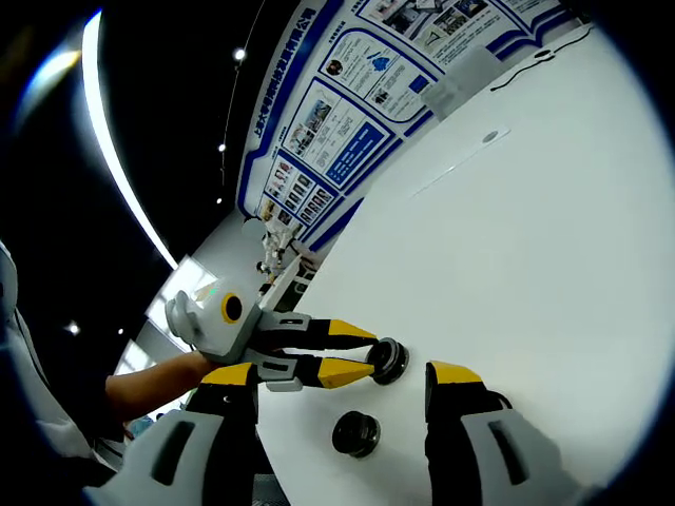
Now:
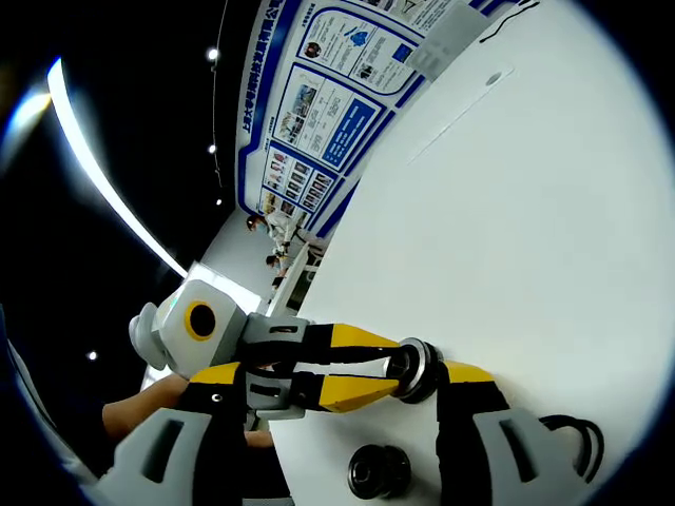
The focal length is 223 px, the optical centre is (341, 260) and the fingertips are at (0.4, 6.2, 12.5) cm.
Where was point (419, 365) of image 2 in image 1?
[390, 355]
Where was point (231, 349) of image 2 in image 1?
[248, 334]
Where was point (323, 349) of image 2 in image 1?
[323, 336]
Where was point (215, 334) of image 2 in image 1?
[240, 320]
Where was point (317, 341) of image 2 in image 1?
[318, 331]
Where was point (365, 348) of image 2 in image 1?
[353, 337]
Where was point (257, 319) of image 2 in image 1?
[269, 313]
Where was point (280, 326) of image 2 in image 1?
[288, 319]
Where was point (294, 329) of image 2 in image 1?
[300, 321]
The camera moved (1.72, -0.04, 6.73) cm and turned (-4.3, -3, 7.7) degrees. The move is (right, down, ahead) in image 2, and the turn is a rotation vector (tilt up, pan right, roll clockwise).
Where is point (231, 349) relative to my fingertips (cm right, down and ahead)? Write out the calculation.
Same point in image 1: (248, 334)
Lens distortion: too large to triangulate
Depth by eye ≈ 15.3 cm
Right of the camera ≈ -8.8 cm
Down from the camera ≈ 7.1 cm
Offset = (right, down, depth) − fingertips = (-8.8, 7.1, 15.3) − (0.4, 6.2, 12.5) = (-9.2, 0.9, 2.8) cm
Between the fingers? no
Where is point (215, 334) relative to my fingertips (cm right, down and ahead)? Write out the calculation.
Same point in image 1: (240, 320)
Lens distortion: too large to triangulate
Depth by eye ≈ 13.4 cm
Right of the camera ≈ -9.0 cm
Down from the camera ≈ 5.2 cm
Offset = (right, down, depth) − fingertips = (-9.0, 5.2, 13.4) − (0.4, 6.2, 12.5) = (-9.4, -1.0, 0.9) cm
Between the fingers? no
